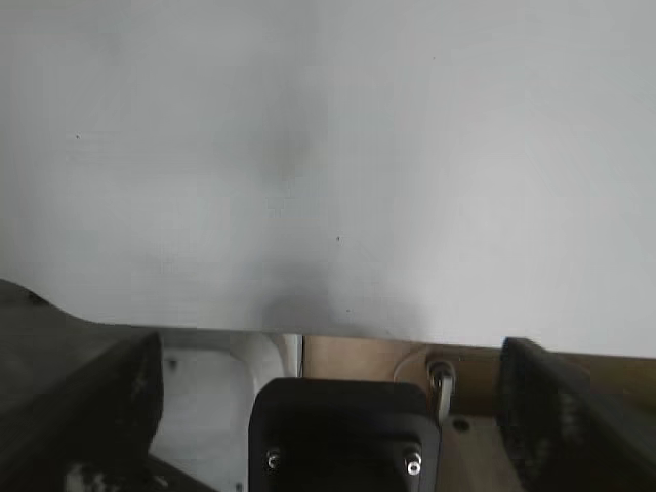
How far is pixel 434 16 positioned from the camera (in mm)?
270

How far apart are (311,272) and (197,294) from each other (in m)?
0.073

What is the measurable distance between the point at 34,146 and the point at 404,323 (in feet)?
0.788

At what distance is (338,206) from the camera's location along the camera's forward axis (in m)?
0.305

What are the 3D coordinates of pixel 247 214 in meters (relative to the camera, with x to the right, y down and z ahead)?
(-0.049, -0.011, 0.309)

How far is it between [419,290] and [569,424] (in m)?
0.231

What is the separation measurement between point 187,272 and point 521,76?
22.0 centimetres

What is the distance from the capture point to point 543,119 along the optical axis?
0.286 meters

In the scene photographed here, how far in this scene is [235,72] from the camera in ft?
0.923

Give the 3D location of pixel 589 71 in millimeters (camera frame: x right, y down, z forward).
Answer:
(135, -85, 277)

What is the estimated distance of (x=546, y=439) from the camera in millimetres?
99

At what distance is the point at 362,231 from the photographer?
12.22 inches

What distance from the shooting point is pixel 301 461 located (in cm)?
26.8

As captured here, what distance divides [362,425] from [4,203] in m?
0.240

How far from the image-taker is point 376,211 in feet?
1.004

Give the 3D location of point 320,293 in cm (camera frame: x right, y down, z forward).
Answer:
(-0.7, 3.7, 32.4)

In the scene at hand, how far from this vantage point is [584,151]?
0.291 m

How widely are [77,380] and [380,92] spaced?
8.94 inches
